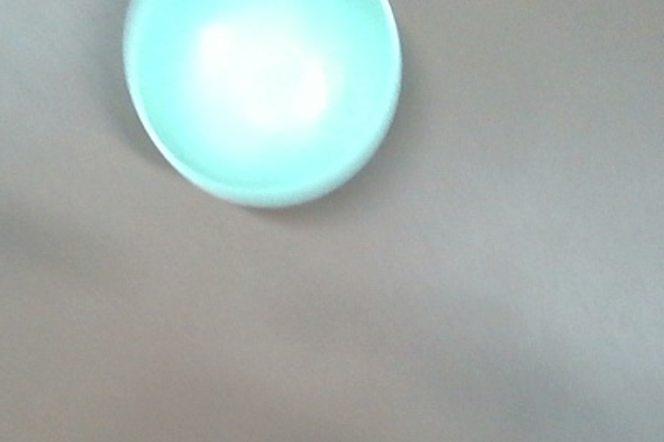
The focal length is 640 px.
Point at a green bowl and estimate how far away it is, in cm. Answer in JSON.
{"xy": [266, 56], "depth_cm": 35.7}
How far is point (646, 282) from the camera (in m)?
0.40
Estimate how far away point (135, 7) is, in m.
0.36
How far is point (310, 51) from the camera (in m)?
0.35
